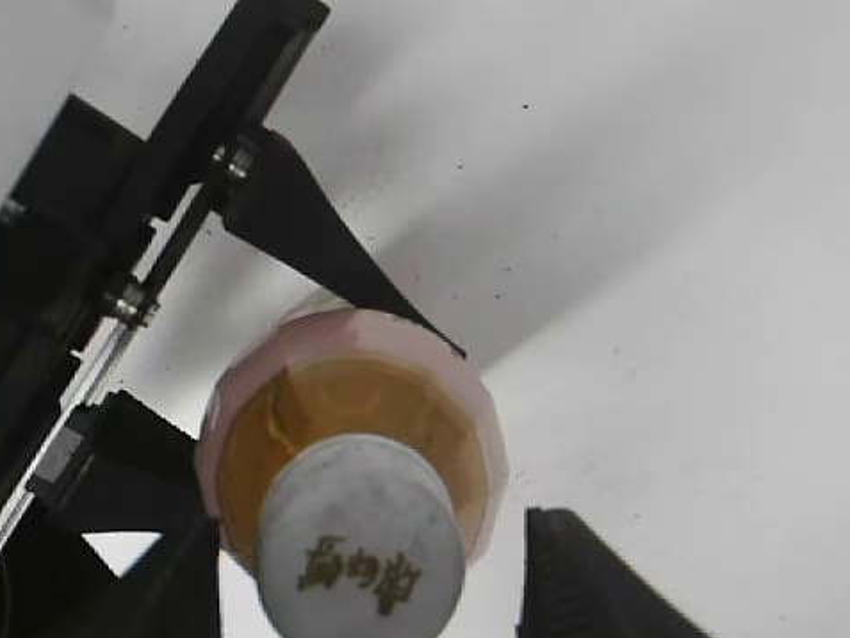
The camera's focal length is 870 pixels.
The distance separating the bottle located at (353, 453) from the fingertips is 0.8 inches.
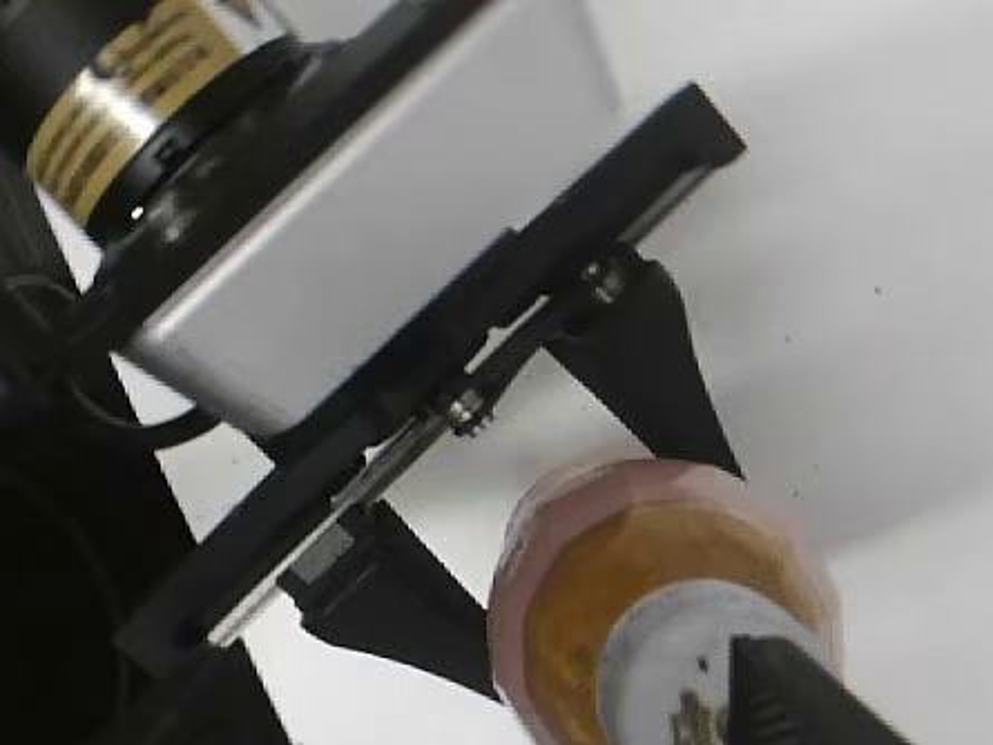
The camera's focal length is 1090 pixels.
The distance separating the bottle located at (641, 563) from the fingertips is 2.2 inches.
